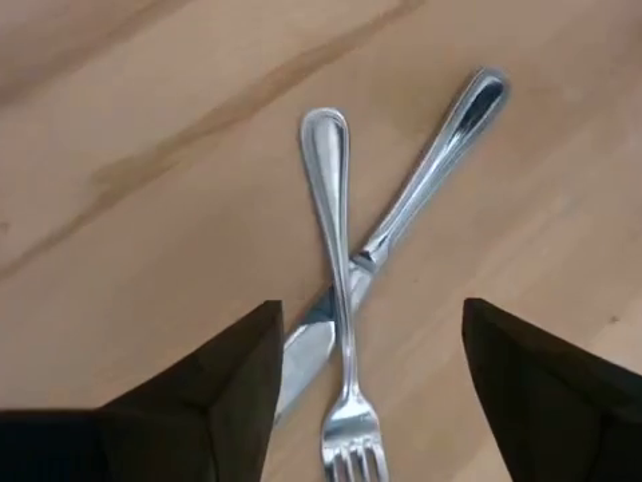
If you listed the objects in the order a Hebrew reader scans a line, which comes first, the silver handle at (479, 102) or the slim shiny metal utensil at (309, 343)?
A: the slim shiny metal utensil
B: the silver handle
B
If the arm picks up objects in order from the left of the image to the right, which does it grab first, the silver handle at (479, 102) or the slim shiny metal utensil at (309, 343)?
A: the silver handle
B: the slim shiny metal utensil
B
